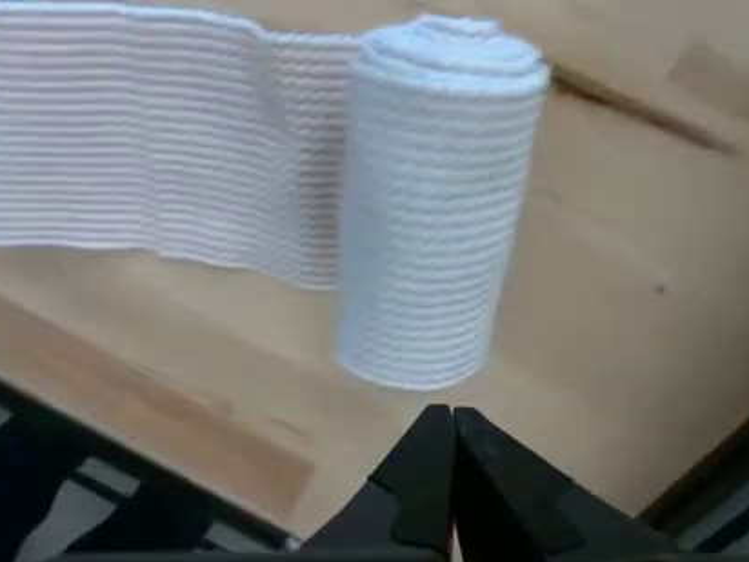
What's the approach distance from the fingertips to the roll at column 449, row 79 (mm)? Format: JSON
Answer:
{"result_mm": 27}
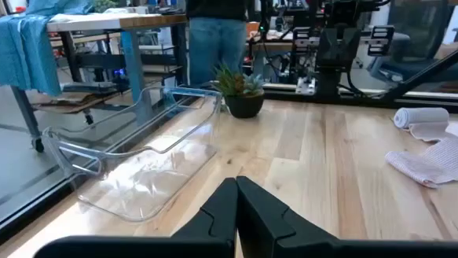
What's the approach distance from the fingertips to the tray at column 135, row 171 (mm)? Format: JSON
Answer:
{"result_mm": 278}
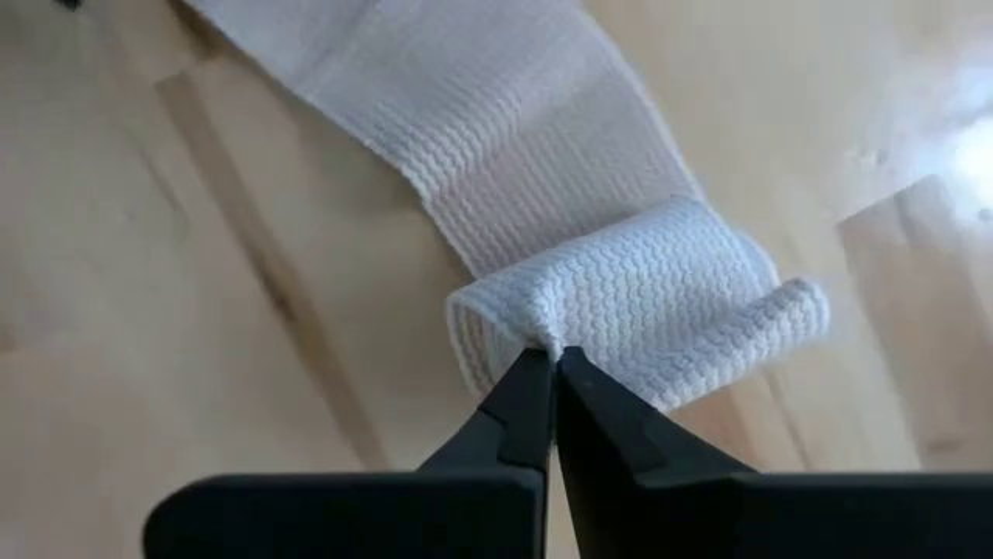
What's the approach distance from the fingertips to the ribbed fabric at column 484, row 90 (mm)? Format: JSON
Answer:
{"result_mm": 56}
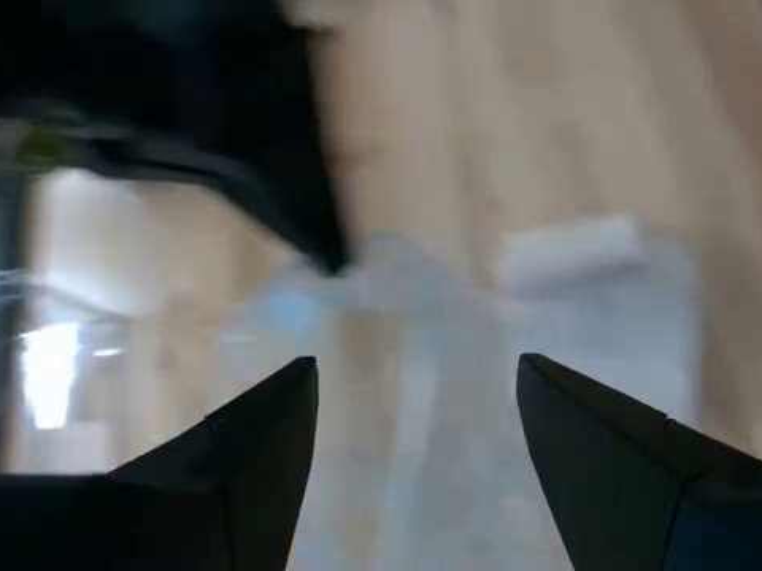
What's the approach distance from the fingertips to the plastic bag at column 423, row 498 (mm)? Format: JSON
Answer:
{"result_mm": 190}
